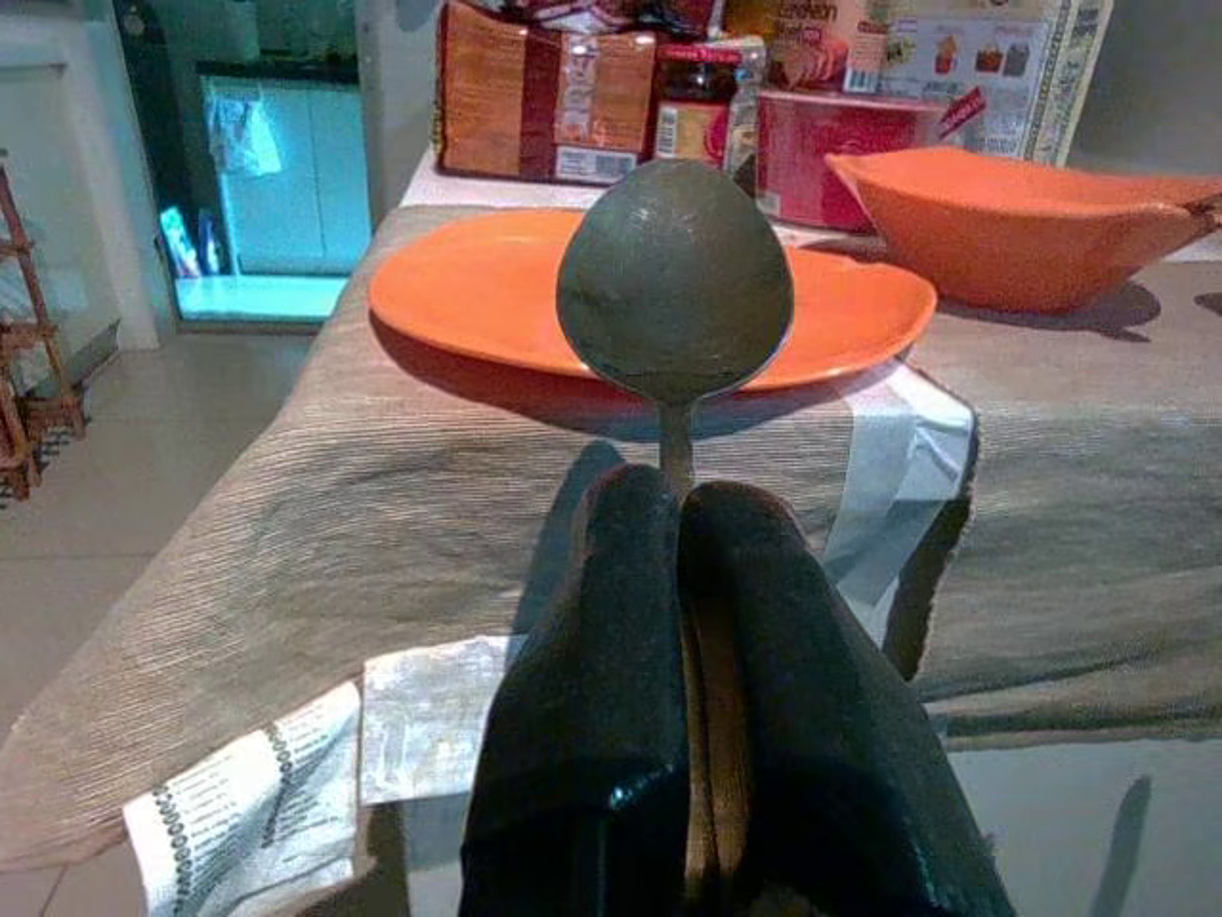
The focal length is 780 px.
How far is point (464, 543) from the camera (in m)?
0.256
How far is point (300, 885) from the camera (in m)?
0.251
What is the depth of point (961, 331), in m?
0.341
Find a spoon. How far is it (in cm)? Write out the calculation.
Position in the image: (676, 285)
Edges: (599, 375), (781, 249)
Size in the image = √((781 - 599)² + (375 - 249)²) = 221 px
Real size ≈ 4.1 cm
Distance from the camera = focal length × real size / size in the image = 780 × 4.1 / 221 = 14.5 cm
